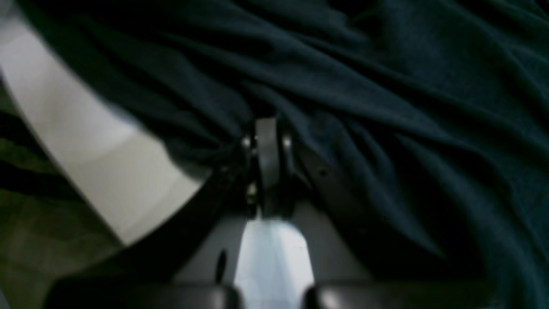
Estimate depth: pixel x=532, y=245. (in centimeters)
~12.8 cm

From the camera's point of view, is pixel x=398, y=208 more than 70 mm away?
yes

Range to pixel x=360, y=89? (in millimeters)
~152 mm

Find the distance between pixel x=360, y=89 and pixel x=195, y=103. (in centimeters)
~10.8 cm

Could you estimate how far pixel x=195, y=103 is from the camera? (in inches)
~6.1 in

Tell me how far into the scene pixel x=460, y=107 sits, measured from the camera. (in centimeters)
~14.1 cm

